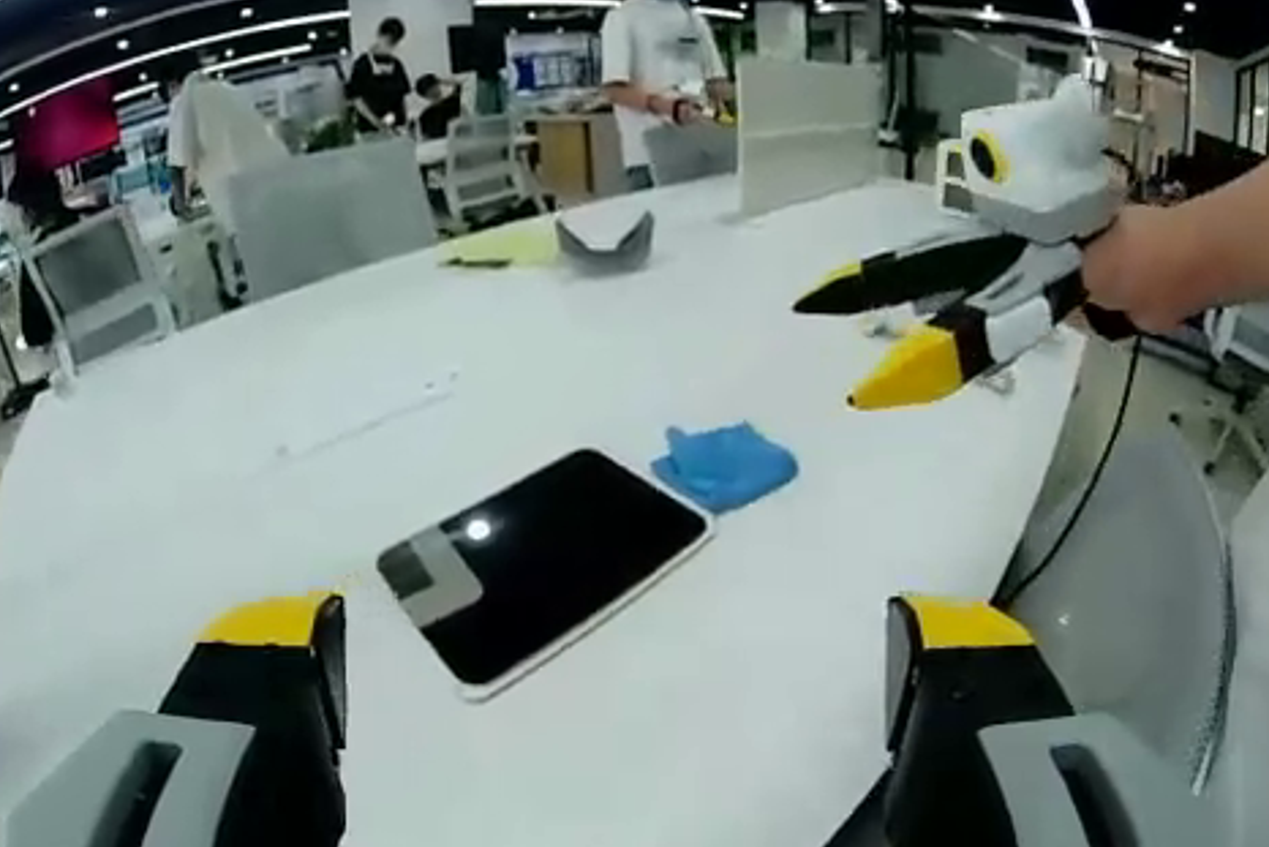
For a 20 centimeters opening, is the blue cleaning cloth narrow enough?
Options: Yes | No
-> Yes
